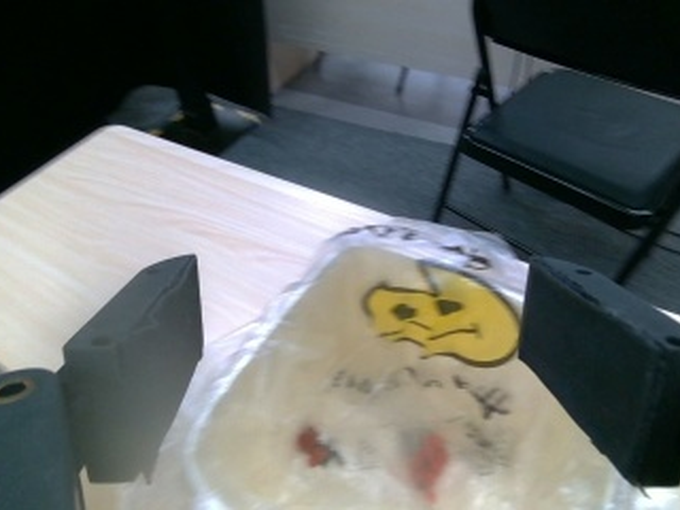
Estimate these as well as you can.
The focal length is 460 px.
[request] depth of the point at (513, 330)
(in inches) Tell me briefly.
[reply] The point at (513, 330) has a depth from the camera of 9.8 inches.
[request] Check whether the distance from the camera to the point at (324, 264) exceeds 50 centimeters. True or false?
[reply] False
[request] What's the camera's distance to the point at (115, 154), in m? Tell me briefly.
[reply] The point at (115, 154) appears at a camera distance of 0.591 meters.
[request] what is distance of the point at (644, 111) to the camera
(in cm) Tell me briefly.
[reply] The range from the camera to the point at (644, 111) is 105.6 centimeters.
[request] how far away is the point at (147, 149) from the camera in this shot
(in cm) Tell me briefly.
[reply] The point at (147, 149) sits 59.3 centimeters from the camera.
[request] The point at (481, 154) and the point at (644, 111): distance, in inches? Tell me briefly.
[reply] The 3D distance between the point at (481, 154) and the point at (644, 111) comes to 15.6 inches.
